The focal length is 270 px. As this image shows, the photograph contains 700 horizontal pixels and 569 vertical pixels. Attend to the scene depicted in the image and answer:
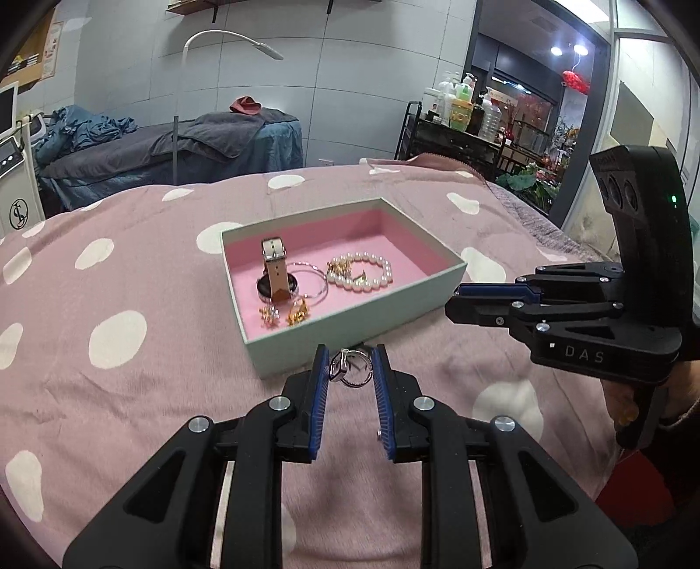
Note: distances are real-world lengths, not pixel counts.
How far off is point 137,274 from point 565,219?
6.917ft

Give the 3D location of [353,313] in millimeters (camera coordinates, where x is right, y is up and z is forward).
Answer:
(3, -21, 187)

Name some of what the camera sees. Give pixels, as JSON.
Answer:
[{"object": "silver ring", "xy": [348, 370]}]

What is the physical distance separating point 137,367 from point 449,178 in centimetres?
60.1

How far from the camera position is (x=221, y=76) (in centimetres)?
106.3

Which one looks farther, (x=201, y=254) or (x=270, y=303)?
(x=201, y=254)

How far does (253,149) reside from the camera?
785mm

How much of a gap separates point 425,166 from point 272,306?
1.746ft

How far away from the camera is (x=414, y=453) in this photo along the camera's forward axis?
0.215 ft

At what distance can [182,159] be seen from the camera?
27.00 inches

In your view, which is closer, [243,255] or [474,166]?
[243,255]

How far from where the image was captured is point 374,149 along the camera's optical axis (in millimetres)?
1327

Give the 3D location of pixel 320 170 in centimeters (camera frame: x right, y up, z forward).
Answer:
(-5.9, 22.8, 51.3)

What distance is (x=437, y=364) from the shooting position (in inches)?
8.01

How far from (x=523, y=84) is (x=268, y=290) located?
207.52 inches

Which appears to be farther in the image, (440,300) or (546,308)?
(440,300)

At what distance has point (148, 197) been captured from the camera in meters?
0.37

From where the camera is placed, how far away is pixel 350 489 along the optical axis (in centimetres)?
12.7
